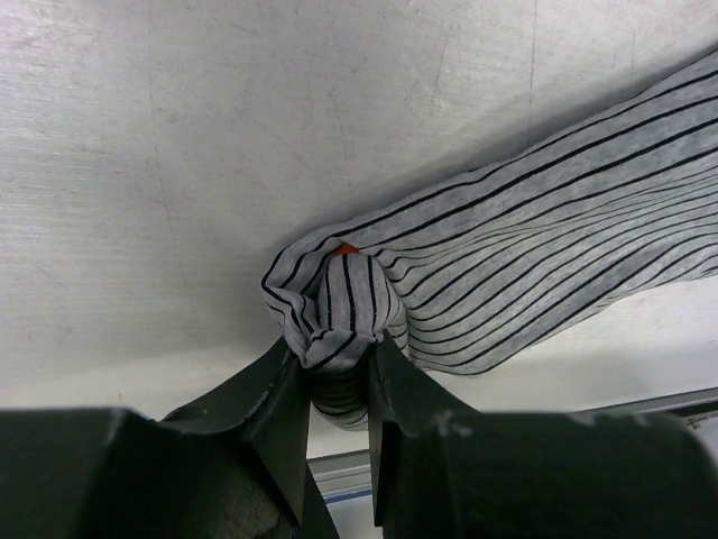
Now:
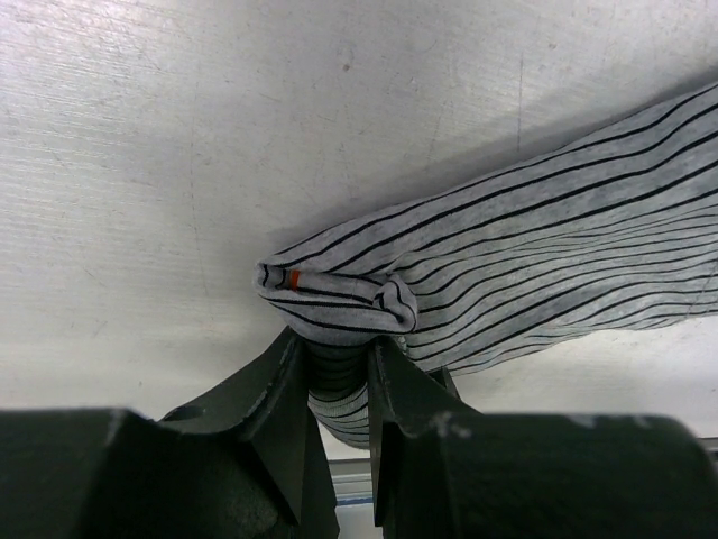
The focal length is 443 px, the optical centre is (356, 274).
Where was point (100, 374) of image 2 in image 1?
[71, 390]
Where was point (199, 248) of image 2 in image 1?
[172, 230]
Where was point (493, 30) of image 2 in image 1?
out of view
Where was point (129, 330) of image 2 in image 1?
[99, 336]
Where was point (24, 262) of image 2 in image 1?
out of view
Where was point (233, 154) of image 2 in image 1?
[204, 106]
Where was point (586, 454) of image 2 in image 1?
on the gripper
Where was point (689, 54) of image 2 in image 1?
out of view
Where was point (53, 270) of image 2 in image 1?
out of view
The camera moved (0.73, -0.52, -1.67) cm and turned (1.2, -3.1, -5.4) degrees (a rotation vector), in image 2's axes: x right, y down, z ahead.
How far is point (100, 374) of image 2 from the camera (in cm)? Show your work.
Same point in image 1: (71, 390)
Lens distortion: small
Corrected for the turn = (71, 390) rotated by (-1.2, 3.1, 5.4) degrees = (93, 370)
Disparity in x = 93 - 100 = -7 px, too small to triangulate
Estimated depth: about 16.9 cm
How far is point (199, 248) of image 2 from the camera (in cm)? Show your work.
Same point in image 1: (172, 230)
Lens distortion: small
Corrected for the turn = (172, 230) rotated by (-1.2, 3.1, 5.4) degrees = (204, 225)
Disparity in y = 225 - 248 = -23 px
Pixels from centre = 225 - 274 = -49 px
Depth = (focal length * move down - pixels from centre * move ahead) / disparity = (443 * (-0.52) - (-49) * (-1.67)) / (-23) = (-230.36 - 81.83) / (-23) = -312.19 / (-23) = 13.6 cm
